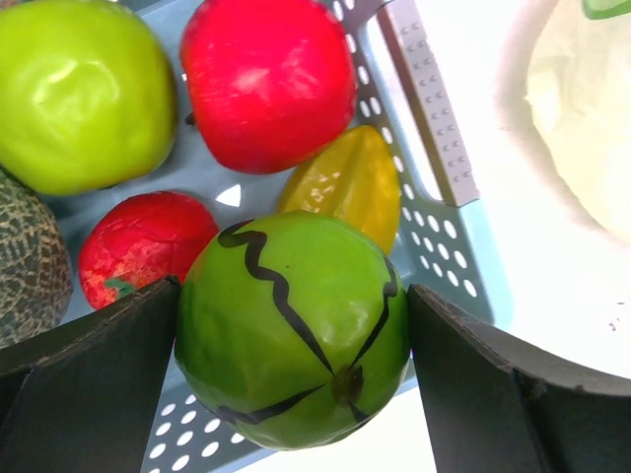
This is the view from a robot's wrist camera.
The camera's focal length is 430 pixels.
**Question:** Which is the closer of the two, the point at (316, 385) or the green apple at pixel (68, 89)?
**Answer:** point at (316, 385)

**Question:** How far into the scene is the yellow starfruit at pixel (343, 187), counting from the camera, in centimeters? Number only.
**Answer:** 19.3

**Question:** Is there a round green fruit in view? True or false?
**Answer:** true

**Question:** Quick one: depth of the blue basket at pixel (428, 128), in centimeters? Number only.
**Answer:** 16.1

